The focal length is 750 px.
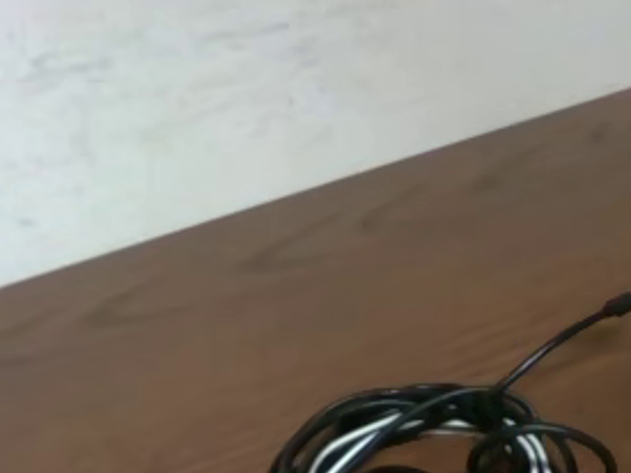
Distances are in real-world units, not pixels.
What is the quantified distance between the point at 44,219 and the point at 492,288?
0.337 m

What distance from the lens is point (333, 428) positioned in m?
0.374

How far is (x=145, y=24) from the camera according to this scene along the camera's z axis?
0.572m

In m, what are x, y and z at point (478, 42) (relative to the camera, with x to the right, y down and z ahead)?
(0.148, -0.175, 0.669)

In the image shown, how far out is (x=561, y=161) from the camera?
0.618 meters

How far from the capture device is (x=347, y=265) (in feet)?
1.726

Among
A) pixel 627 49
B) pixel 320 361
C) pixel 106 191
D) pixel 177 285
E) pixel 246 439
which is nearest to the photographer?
pixel 246 439

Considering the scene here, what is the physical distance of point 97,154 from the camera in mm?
589

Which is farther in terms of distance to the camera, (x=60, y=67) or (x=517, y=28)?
(x=517, y=28)

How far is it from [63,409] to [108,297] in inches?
4.85

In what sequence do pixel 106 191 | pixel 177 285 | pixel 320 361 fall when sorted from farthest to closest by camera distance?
pixel 106 191, pixel 177 285, pixel 320 361

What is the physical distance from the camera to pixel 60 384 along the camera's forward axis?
464 mm

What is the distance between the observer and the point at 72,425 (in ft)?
1.393

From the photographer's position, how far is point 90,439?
1.348 feet

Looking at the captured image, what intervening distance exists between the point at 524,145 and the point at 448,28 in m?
0.123

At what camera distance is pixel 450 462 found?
33.8 centimetres

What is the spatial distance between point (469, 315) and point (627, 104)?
38.8cm

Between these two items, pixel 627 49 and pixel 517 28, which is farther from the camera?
pixel 627 49

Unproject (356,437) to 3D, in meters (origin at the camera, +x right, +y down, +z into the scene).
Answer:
(0.020, 0.095, 0.349)

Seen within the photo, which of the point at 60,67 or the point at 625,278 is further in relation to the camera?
the point at 60,67

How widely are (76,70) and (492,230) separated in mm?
316

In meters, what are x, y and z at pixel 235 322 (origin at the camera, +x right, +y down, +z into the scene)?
(-0.049, 0.055, 0.486)

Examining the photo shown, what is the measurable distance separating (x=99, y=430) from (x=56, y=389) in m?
0.057
